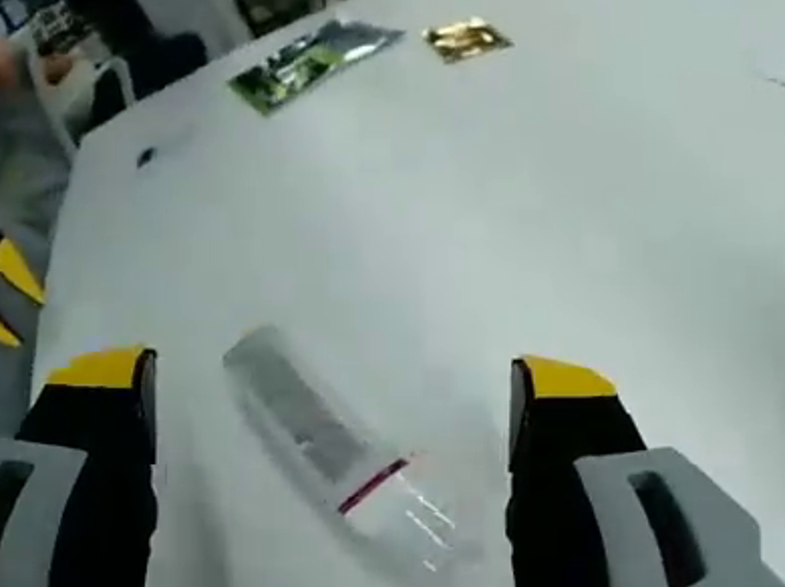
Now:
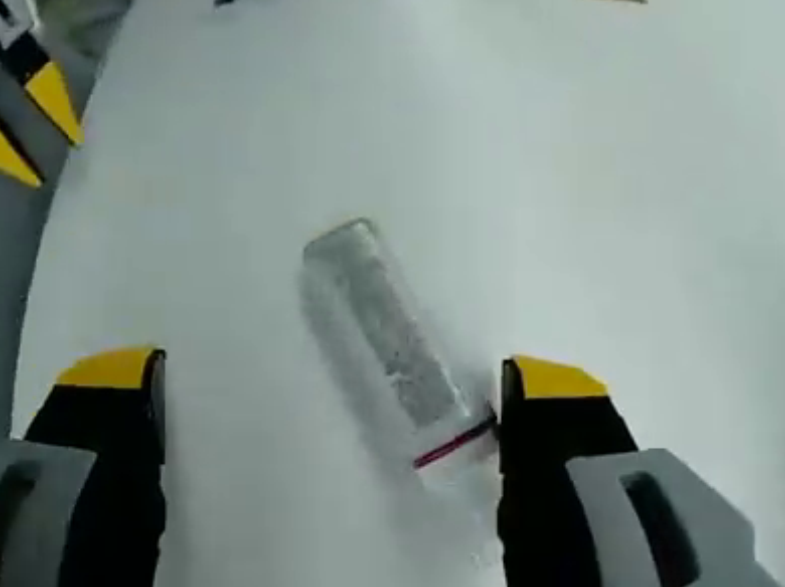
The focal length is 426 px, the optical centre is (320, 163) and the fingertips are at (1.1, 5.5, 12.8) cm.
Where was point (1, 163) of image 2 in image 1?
out of view
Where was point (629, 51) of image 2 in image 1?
[508, 96]
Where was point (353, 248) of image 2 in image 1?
[262, 350]
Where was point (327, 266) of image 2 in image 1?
[243, 370]
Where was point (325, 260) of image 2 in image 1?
[241, 365]
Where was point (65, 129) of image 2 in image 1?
[31, 294]
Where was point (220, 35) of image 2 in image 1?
[145, 192]
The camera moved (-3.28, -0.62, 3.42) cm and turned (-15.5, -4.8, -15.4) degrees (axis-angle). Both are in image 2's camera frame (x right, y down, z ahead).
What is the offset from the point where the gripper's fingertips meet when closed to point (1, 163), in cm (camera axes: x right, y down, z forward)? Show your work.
Same point in image 1: out of view, so can't triangulate
Estimated depth ≈ 17.3 cm
Right of the camera ≈ -16.4 cm
Down from the camera ≈ 0.0 cm
Offset = (right, down, depth) - fingertips = (-16.4, 0.0, 17.3) - (1.1, 5.5, 12.8) = (-17.5, -5.5, 4.5) cm
Between the fingers? no
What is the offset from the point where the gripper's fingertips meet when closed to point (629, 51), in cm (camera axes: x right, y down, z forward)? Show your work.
Same point in image 1: (508, 96)
Lens distortion: too large to triangulate
Estimated depth ≈ 21.2 cm
Right of the camera ≈ 19.6 cm
Down from the camera ≈ -7.2 cm
Offset = (right, down, depth) - fingertips = (19.6, -7.2, 21.2) - (1.1, 5.5, 12.8) = (18.5, -12.7, 8.4) cm
Between the fingers? no
